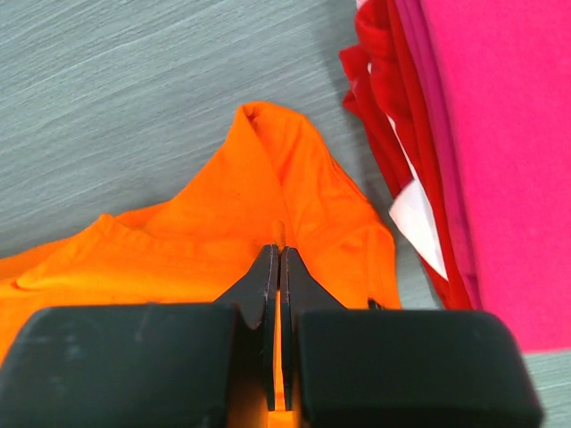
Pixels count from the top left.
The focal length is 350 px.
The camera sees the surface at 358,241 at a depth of 0.259 meters.
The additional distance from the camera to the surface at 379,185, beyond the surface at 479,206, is 0.122 meters.
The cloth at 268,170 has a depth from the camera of 0.255 meters.
